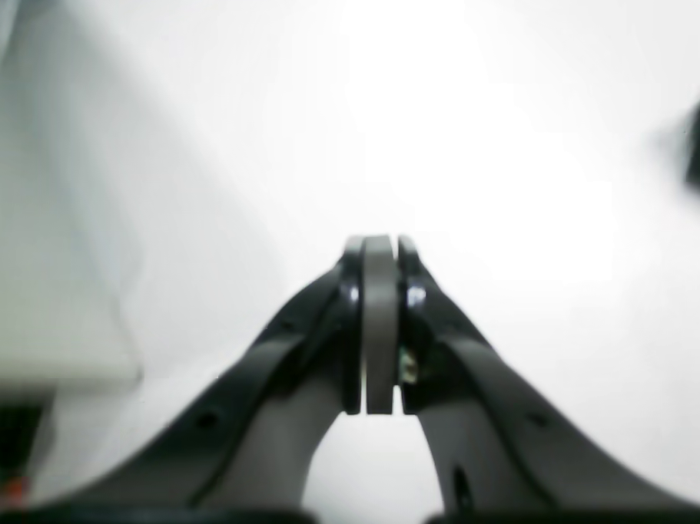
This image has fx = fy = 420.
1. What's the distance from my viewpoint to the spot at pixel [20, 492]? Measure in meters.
0.422 meters
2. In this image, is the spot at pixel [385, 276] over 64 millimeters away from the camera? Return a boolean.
true
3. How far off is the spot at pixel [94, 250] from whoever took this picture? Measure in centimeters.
45.7 centimeters
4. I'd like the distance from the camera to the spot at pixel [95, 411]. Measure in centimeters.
40.5 centimeters
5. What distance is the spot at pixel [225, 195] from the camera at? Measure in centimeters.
39.0 centimeters
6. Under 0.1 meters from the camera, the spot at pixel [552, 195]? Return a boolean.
false
